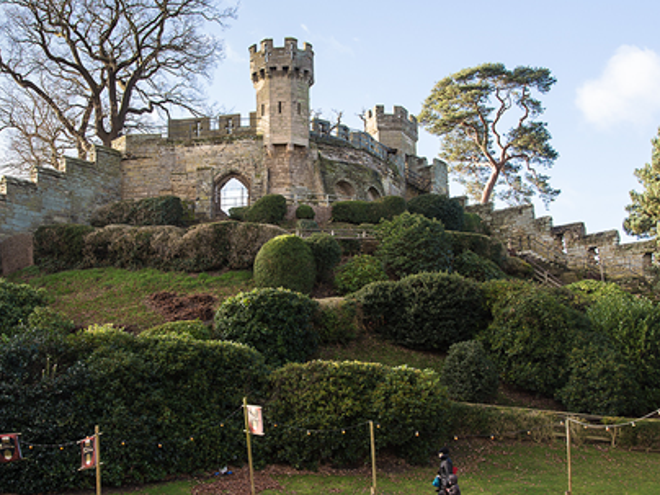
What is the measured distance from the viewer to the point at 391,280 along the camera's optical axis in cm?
2553

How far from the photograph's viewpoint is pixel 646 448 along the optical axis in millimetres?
19001

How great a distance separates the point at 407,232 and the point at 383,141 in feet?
58.4

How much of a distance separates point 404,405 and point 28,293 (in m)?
10.8

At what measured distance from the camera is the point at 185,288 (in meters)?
24.9

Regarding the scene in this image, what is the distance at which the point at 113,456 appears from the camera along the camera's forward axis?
1511 centimetres

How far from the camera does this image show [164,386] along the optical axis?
1627 centimetres

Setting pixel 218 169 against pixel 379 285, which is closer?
pixel 379 285

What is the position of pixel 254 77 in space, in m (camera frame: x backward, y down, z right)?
(-34.51, -7.78, -3.48)

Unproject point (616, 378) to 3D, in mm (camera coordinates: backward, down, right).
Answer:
(-20203, 3348, 7338)

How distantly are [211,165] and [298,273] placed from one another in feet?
37.7

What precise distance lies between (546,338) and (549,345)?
0.21m

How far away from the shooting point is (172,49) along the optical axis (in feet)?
112

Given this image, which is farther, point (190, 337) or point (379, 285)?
point (379, 285)

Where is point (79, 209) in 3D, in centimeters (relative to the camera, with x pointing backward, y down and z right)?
(-3080, -155, -1036)

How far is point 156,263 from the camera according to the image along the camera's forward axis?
26.8 meters

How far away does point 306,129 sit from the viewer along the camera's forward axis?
34.0 m

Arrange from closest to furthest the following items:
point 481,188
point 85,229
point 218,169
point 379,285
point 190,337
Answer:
point 190,337
point 379,285
point 85,229
point 218,169
point 481,188

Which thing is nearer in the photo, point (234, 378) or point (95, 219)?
point (234, 378)

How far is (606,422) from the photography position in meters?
19.3

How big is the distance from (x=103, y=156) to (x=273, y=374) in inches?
736

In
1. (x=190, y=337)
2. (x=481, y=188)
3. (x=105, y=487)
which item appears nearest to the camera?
(x=105, y=487)

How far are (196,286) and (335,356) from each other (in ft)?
19.9
